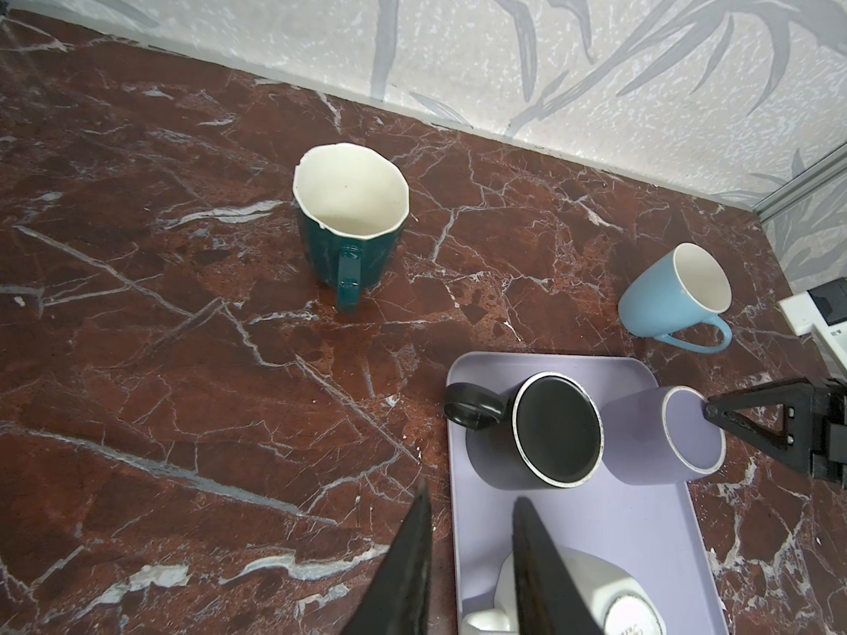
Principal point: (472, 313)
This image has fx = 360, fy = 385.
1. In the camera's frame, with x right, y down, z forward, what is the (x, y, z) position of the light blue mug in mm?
(225, -21, 385)
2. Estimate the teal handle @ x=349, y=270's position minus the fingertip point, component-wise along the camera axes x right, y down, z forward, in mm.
(-89, -81, 163)
